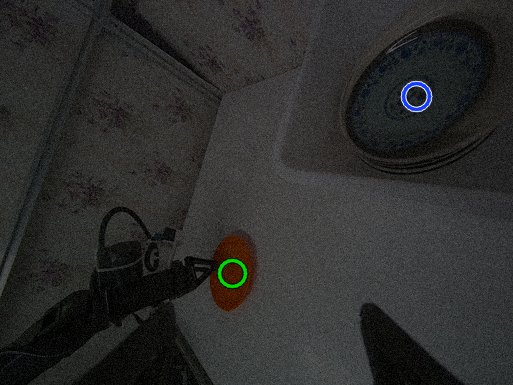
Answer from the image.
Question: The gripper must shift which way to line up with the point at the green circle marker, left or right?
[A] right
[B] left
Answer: B

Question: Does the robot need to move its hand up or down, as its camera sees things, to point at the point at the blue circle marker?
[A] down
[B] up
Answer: B

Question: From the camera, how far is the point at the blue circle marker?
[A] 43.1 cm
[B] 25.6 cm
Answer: B

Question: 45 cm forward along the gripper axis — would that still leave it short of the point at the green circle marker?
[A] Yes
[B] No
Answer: B

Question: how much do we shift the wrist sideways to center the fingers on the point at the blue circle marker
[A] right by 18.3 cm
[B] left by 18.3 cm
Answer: A

